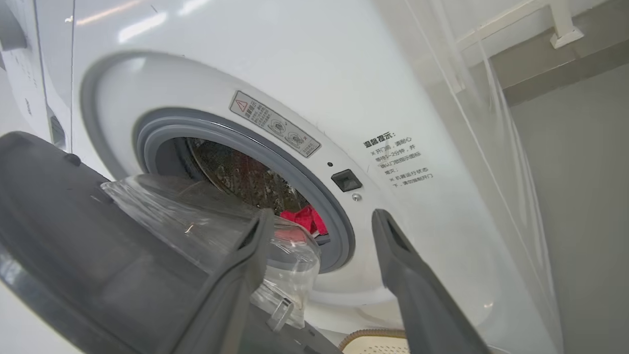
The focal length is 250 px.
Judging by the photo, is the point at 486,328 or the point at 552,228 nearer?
the point at 486,328

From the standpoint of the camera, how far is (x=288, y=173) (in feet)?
0.816

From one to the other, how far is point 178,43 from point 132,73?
0.303ft

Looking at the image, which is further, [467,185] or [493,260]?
[493,260]

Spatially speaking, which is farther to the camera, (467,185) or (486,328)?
(486,328)

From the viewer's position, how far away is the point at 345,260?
0.351 meters

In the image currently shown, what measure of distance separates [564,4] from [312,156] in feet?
3.064

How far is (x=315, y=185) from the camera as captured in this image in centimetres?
25.4

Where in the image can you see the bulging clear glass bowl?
(192, 217)

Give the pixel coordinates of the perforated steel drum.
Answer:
(234, 171)

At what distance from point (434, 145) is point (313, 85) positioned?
0.082 metres

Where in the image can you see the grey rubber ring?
[341,237]

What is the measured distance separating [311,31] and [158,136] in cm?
24.1

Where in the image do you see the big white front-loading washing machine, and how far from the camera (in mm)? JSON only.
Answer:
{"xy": [295, 69], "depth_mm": 148}

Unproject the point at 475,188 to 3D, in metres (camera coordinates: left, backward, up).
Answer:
(-0.109, -0.168, -0.008)

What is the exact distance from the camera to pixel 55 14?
0.614 feet

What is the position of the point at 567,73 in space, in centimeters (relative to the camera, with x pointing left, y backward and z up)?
(-71.7, -66.8, 29.5)

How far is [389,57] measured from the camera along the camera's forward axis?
0.125 m

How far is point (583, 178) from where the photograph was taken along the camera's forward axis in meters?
0.498

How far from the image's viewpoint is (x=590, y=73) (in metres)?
0.641

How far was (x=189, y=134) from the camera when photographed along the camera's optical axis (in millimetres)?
260
